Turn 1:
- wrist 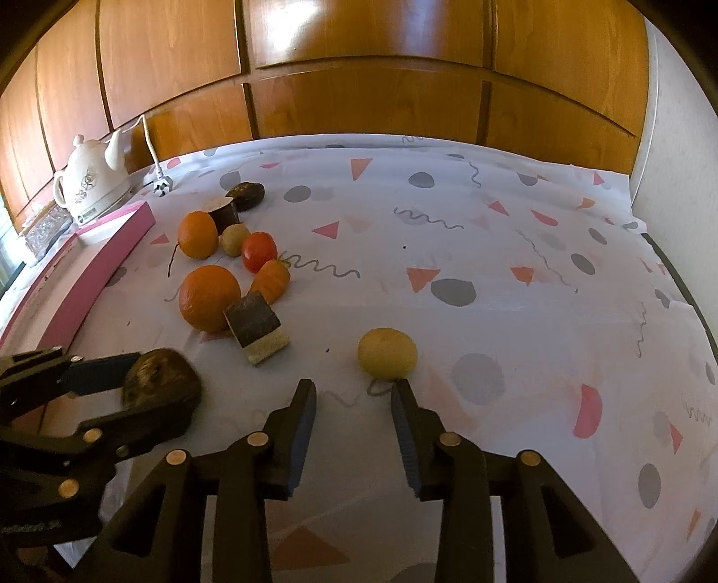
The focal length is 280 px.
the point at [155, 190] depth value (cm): 33.0
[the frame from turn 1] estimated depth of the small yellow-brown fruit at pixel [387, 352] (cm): 12.2
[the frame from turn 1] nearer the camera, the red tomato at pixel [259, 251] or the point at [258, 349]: point at [258, 349]
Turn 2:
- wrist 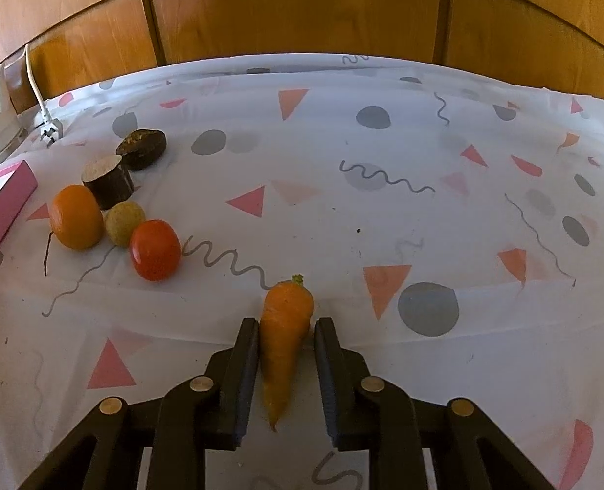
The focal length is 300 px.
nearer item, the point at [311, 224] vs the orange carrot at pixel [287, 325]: orange carrot at pixel [287, 325]
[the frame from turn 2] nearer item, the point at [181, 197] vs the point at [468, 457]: point at [468, 457]
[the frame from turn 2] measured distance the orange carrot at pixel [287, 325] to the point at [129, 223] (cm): 11.0
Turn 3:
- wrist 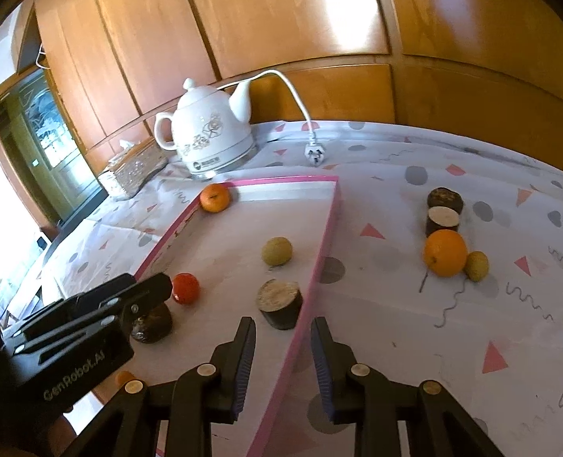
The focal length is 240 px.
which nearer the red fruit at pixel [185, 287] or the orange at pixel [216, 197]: red fruit
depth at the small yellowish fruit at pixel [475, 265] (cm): 16.0
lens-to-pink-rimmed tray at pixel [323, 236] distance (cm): 19.7
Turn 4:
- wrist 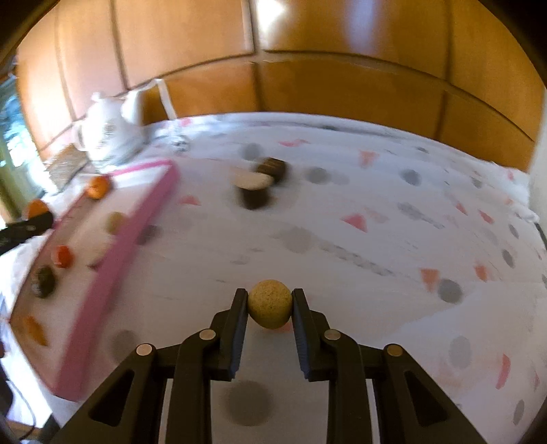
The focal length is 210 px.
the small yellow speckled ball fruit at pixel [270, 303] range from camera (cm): 10.6
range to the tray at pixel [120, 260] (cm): 16.1
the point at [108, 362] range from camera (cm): 10.8
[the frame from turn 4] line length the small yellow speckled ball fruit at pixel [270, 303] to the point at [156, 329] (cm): 9.7
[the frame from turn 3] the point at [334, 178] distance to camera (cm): 26.8
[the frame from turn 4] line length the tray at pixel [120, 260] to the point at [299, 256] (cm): 16.6
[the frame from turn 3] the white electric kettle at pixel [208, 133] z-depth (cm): 39.1
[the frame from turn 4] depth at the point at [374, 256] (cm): 17.1
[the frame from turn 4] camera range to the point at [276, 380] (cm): 11.0
